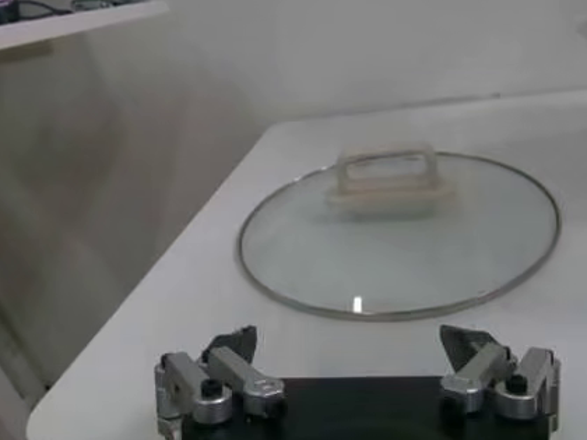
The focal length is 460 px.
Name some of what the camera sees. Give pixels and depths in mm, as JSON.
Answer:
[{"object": "cover", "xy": [400, 229], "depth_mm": 395}]

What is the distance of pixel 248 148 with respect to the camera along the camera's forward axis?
2.674 feet

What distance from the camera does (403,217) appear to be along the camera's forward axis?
412mm

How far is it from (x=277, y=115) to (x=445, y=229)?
459 mm

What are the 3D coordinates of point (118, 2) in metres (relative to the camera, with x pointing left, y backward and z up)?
(0.210, -0.569, 0.262)

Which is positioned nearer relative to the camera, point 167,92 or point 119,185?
point 167,92

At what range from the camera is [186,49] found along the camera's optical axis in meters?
0.752

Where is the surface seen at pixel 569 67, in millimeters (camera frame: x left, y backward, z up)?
(-400, -636, 220)

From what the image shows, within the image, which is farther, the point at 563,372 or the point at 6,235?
the point at 6,235

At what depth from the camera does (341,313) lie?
0.312 metres

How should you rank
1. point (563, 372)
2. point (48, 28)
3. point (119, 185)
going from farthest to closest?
1. point (119, 185)
2. point (48, 28)
3. point (563, 372)

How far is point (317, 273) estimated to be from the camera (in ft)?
1.182

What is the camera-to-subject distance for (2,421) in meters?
0.930

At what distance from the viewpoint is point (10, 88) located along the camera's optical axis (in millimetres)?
858

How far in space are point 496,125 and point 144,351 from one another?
49.0cm

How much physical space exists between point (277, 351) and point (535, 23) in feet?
1.956

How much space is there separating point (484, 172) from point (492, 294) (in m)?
0.197

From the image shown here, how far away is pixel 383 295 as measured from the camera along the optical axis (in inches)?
12.62
